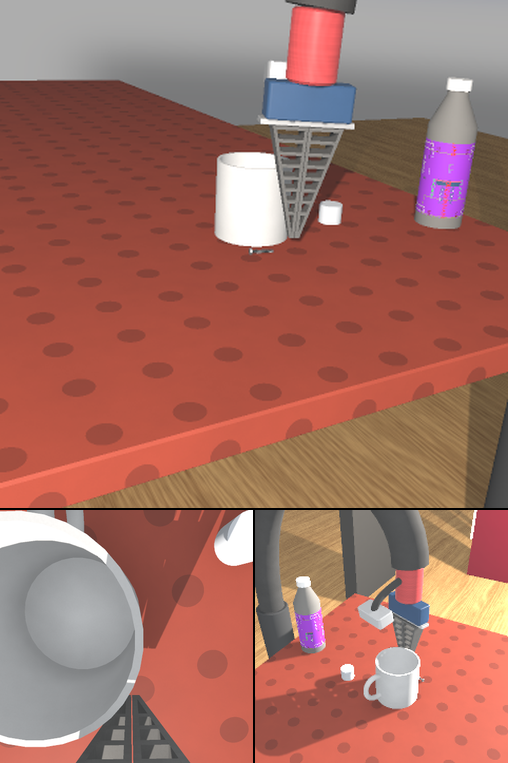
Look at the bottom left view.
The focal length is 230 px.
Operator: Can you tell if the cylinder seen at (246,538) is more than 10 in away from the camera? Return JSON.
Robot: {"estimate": false}
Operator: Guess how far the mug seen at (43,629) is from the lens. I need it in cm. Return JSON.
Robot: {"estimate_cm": 17.1}
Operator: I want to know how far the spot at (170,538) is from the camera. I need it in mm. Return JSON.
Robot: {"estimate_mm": 159}
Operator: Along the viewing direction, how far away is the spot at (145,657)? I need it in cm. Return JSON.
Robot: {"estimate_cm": 17.6}
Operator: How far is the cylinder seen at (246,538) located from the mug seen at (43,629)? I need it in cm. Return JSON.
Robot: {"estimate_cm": 14.6}
